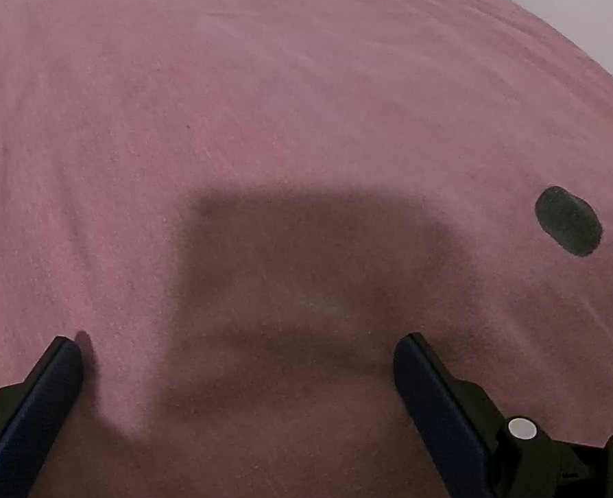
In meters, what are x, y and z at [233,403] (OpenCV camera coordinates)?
(-0.016, 0.036, 0.092)

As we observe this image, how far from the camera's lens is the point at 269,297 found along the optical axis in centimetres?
11.1

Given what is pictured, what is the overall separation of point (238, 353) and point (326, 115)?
0.339 feet

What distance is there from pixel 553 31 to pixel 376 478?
0.479m

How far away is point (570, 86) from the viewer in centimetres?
26.4

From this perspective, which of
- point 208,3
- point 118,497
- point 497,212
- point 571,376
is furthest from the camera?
point 208,3

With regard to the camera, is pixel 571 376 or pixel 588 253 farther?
pixel 588 253

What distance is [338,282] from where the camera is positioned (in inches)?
4.64

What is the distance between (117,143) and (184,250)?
5.1cm

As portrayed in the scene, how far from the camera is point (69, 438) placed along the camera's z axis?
77 mm

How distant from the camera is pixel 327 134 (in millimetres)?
154

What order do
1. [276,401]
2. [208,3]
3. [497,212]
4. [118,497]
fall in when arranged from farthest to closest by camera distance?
[208,3] → [497,212] → [276,401] → [118,497]

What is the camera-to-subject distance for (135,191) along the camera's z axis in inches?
4.75

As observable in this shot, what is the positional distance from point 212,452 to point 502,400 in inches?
3.20

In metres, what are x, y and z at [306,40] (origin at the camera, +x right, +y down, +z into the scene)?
(0.003, -0.107, 0.197)

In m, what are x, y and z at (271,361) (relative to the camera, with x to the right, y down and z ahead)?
(-0.008, 0.028, 0.100)

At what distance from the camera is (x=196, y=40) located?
17.8 cm

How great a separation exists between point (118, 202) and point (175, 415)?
0.067m

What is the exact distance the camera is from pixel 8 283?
0.094 m

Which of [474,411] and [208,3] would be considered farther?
[208,3]

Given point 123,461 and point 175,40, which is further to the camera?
point 175,40

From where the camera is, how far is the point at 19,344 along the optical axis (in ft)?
0.280

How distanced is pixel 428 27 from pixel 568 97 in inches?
4.57
